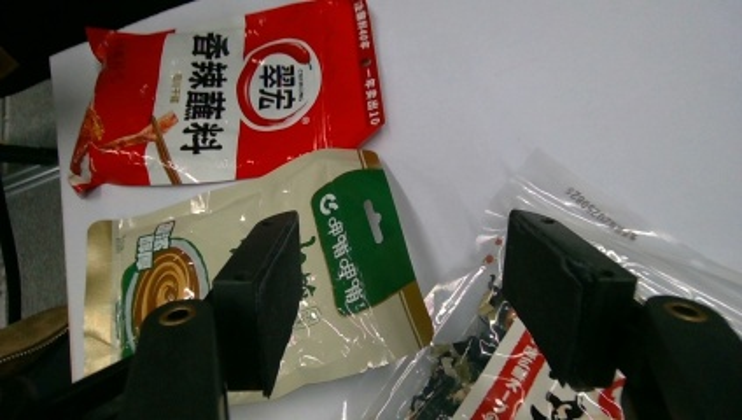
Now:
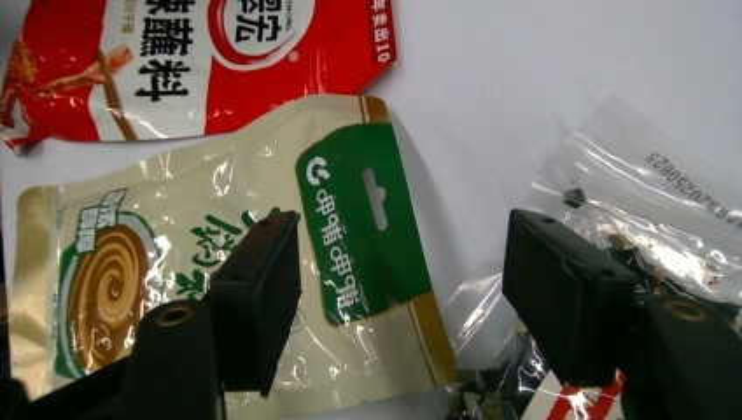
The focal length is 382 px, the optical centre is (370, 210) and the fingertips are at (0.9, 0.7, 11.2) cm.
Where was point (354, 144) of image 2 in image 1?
[356, 184]
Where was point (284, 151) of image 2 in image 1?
[301, 190]
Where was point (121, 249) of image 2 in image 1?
[174, 266]
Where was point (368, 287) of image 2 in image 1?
[369, 285]
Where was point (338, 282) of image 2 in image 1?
[346, 284]
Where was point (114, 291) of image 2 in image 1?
[170, 297]
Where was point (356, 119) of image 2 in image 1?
[357, 166]
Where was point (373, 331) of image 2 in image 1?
[374, 318]
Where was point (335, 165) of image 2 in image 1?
[342, 199]
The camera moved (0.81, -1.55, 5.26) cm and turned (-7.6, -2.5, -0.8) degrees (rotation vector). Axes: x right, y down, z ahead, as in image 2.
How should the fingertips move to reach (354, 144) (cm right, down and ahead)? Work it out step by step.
Match in image 1: (356, 184)
Lens distortion: small
With the camera's turn undone = (356, 184) rotated by (7.6, 2.5, 0.8) degrees = (373, 132)
Disparity in x = 373 − 354 = 19 px
Pixels from centre = 373 − 370 = 3 px
Depth = (focal length × move right − pixels from centre × move ahead) ÷ disparity = (382 × 0.81 − 3 × 5.26) ÷ 19 = (309.42 − 15.78) ÷ 19 = 293.64 ÷ 19 = 15.5 cm
Right of the camera = (x − centre x) × depth ÷ focal length = (354 − 370) × 15.5 ÷ 382 = -0.6 cm
Down from the camera = (y − centre y) × depth ÷ focal length = (144 − 210) × 15.5 ÷ 382 = -2.7 cm
From the fingertips = (right, down, depth) − fingertips = (-0.6, -2.7, 15.5) − (0.9, 0.7, 11.2) = (-1.5, -3.4, 4.3) cm
Between the fingers? no
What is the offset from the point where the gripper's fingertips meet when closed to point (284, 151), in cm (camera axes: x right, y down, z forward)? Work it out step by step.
Match in image 1: (301, 190)
Lens distortion: small
With the camera's turn undone = (301, 190) rotated by (7.6, 2.5, 0.8) degrees = (318, 138)
Disparity in x = 318 − 284 = 34 px
Pixels from centre = 318 − 370 = -52 px
Depth = (focal length × move right − pixels from centre × move ahead) ÷ disparity = (382 × 0.81 − (-52) × 5.26) ÷ 34 = (309.42 − (-273.52)) ÷ 34 = 582.94 ÷ 34 = 17.1 cm
Right of the camera = (x − centre x) × depth ÷ focal length = (284 − 370) × 17.1 ÷ 382 = -3.8 cm
Down from the camera = (y − centre y) × depth ÷ focal length = (151 − 210) × 17.1 ÷ 382 = -2.6 cm
From the fingertips = (right, down, depth) − fingertips = (-3.8, -2.6, 17.1) − (0.9, 0.7, 11.2) = (-4.7, -3.3, 5.9) cm
Between the fingers? no
